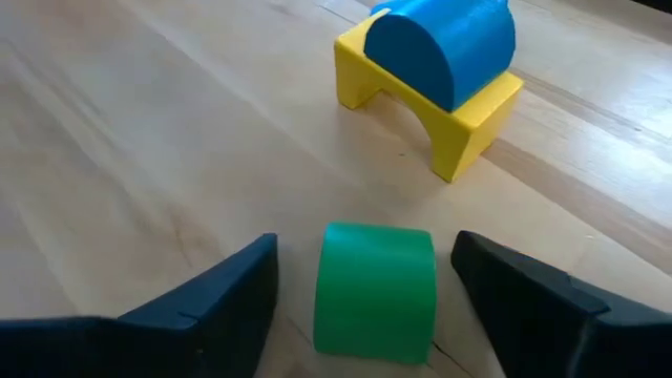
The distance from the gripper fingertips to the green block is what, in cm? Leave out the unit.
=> 3.0
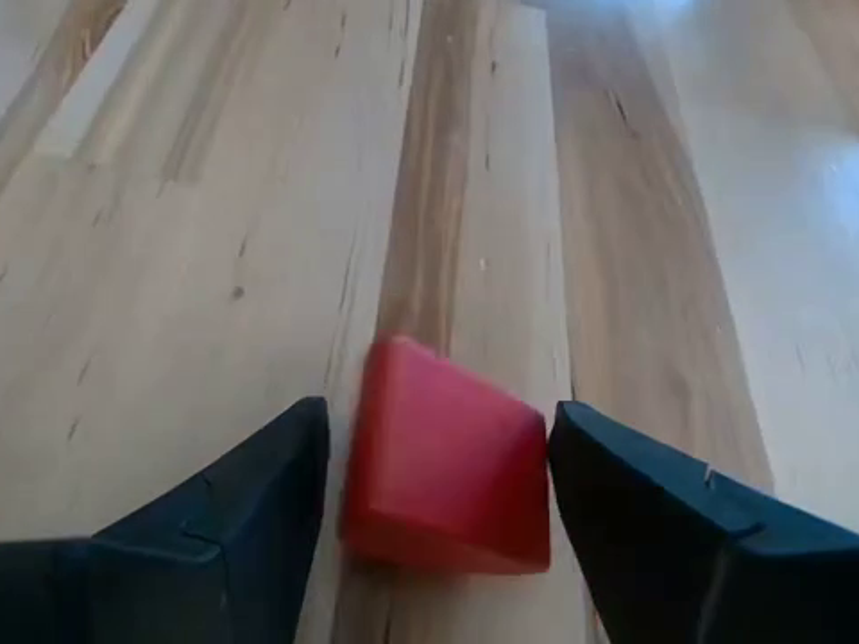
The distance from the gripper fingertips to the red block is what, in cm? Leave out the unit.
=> 1.8
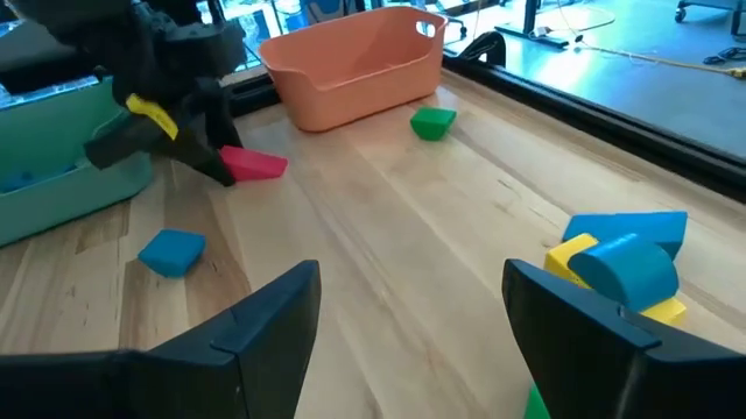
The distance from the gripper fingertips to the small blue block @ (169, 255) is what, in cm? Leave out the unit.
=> 22.9
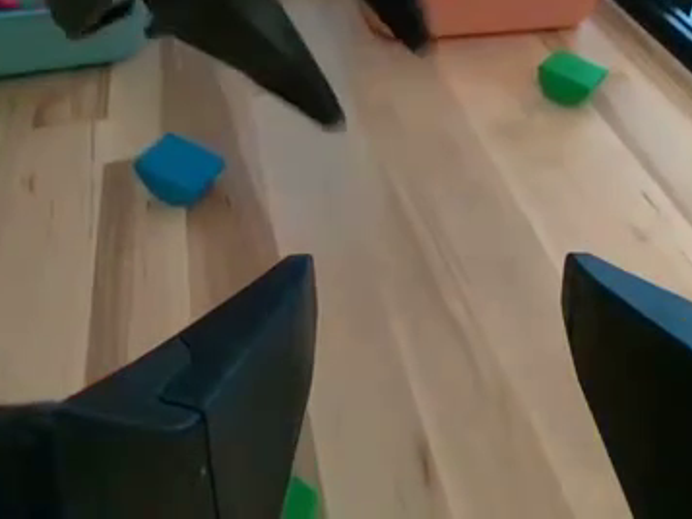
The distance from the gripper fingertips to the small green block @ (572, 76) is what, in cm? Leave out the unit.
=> 33.2
